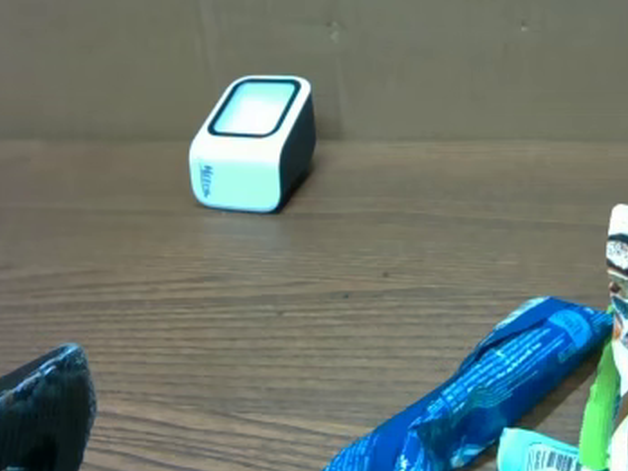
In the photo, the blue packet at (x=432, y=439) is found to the right of the gripper.
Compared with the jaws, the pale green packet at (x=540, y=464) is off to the right.
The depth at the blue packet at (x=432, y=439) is 10.0 inches.
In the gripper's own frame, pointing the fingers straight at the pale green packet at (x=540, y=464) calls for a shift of 2.9 inches right and 6.3 inches down.
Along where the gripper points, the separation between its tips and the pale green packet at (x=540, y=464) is 4.3 inches.
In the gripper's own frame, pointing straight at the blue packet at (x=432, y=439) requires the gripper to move down.
